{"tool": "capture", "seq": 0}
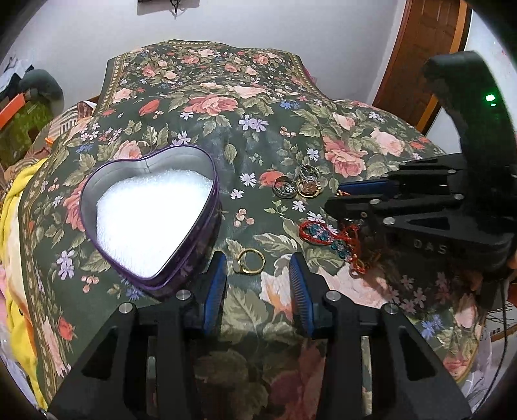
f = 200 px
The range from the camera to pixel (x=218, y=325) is 95 millimeters.
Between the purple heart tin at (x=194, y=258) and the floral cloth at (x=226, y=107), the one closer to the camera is the purple heart tin.
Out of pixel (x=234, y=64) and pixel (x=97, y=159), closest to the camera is pixel (x=97, y=159).
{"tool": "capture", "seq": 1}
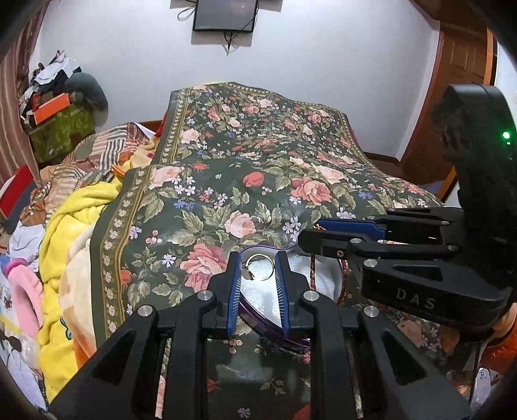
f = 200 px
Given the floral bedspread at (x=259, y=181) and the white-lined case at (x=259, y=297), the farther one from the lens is the floral bedspread.
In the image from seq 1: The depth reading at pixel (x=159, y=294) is 152 millimeters.
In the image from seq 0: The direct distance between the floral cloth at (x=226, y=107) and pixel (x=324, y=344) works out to 229 millimeters.
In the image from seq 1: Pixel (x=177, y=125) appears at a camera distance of 487 millimeters.
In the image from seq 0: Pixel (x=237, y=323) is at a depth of 97 millimeters.
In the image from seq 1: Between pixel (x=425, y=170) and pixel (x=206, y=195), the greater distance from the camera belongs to pixel (x=425, y=170).
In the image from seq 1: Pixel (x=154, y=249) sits 182 millimeters from the camera.
